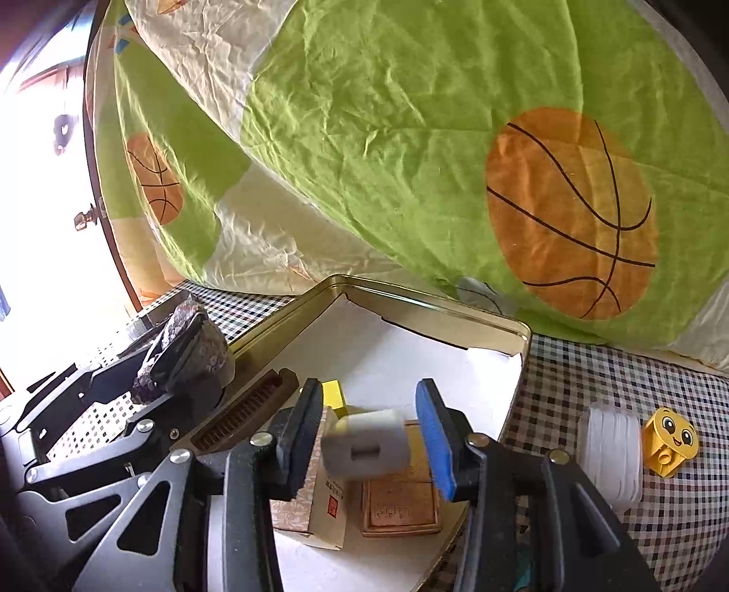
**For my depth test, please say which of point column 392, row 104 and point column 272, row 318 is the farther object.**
point column 272, row 318

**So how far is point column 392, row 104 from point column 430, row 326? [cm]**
about 18.7 cm

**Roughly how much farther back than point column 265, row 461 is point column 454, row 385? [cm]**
about 13.5 cm

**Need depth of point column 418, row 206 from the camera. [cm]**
about 19.7 cm

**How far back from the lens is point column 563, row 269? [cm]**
about 16.9 cm

